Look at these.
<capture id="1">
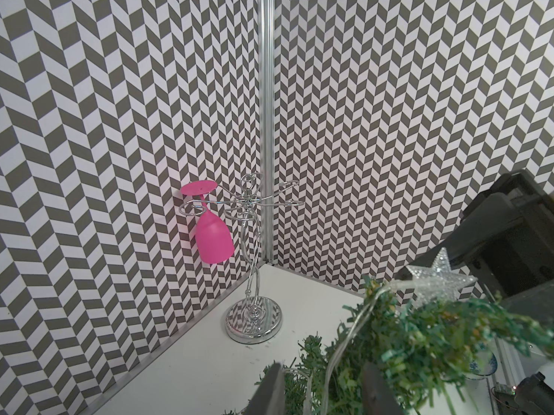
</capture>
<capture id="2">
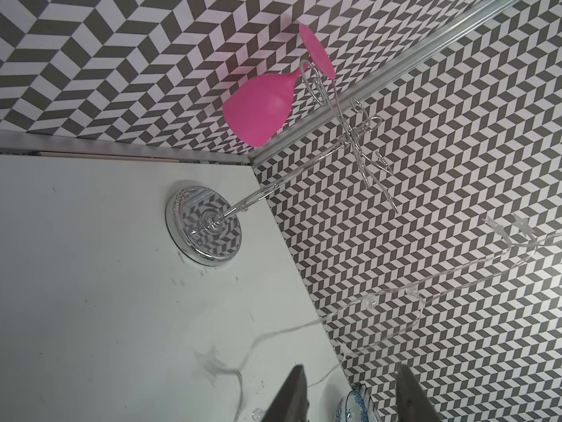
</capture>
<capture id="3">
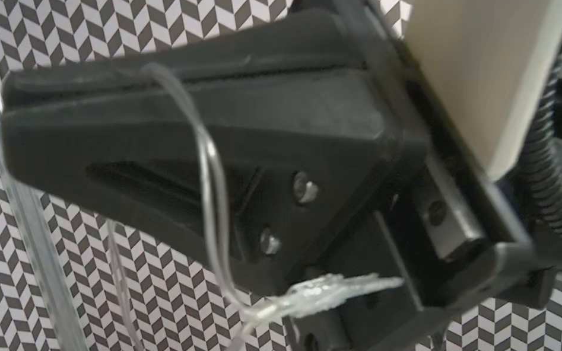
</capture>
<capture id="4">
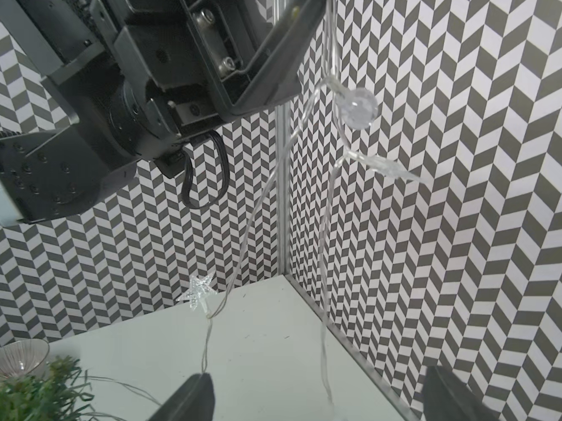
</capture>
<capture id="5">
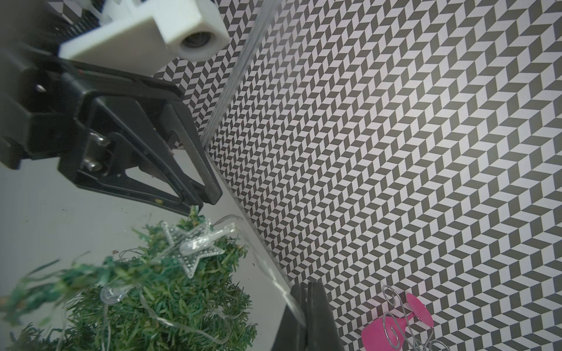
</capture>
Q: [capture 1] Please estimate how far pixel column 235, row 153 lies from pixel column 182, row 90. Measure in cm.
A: Around 20.8 centimetres.
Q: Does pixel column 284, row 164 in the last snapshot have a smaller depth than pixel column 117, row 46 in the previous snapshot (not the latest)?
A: No.
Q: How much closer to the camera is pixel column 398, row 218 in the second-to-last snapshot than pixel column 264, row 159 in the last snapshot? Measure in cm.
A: 25.5 centimetres.
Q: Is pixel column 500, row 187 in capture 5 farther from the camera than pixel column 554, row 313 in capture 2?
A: No.
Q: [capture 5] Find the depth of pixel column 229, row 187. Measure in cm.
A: Around 82.5 centimetres.
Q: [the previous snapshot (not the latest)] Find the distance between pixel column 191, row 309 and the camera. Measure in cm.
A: Around 72.6 centimetres.
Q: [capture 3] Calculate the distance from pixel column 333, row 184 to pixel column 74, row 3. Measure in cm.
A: Around 66.5 centimetres.
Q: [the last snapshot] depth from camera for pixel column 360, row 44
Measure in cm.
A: Around 50.5 centimetres.
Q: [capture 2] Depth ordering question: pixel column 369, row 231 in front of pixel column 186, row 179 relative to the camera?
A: No.
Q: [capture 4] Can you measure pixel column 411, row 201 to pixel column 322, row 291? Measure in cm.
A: Around 35.8 centimetres.
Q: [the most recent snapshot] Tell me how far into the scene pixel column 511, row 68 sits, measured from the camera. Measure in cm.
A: Around 36.6 centimetres.
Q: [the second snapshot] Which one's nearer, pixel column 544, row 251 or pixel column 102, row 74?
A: Pixel column 102, row 74.
